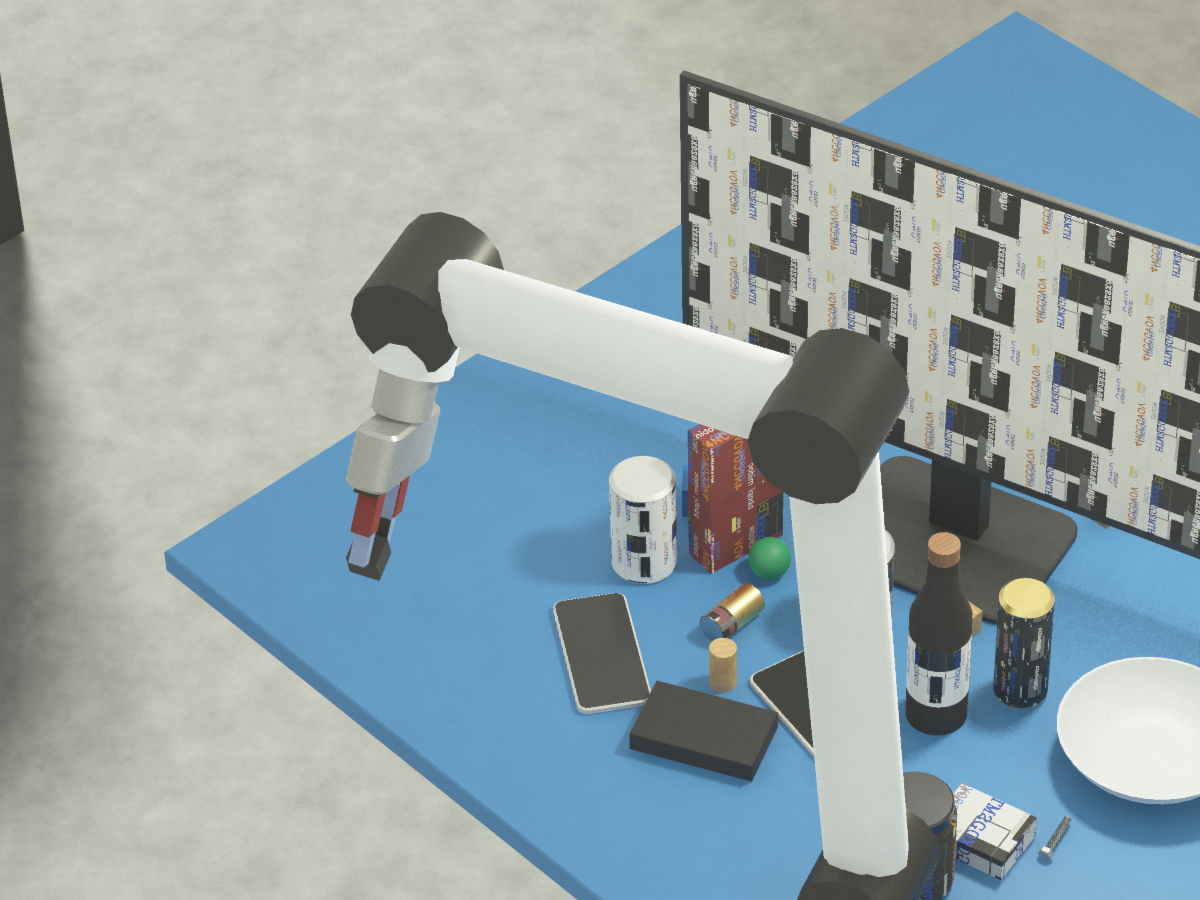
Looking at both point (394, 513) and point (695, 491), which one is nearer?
point (394, 513)

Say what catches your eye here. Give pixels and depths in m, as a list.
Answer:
- bolt (1053, 841): 3.919 m
- cylinder (723, 665): 4.054 m

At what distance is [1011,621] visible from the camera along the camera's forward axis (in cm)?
397.5

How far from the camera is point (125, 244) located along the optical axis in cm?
575.4

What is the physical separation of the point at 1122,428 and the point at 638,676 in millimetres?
530

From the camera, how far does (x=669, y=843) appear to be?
3941 millimetres

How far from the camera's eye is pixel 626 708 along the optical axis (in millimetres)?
4068

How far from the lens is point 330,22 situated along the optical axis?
6.106m

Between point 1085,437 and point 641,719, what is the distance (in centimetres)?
50.6

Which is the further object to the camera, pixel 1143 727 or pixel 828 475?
pixel 1143 727

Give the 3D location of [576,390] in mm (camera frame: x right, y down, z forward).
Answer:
(-25, -63, 4402)

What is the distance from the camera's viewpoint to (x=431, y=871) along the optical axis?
4916mm

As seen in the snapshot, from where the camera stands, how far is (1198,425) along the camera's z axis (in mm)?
3935

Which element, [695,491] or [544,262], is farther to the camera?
[544,262]

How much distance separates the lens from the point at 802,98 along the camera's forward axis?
5.953m

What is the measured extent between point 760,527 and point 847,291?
28.1cm

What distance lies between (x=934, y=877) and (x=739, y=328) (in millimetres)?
637

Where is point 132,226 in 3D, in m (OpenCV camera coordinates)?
(-0.647, -0.309, 5.781)
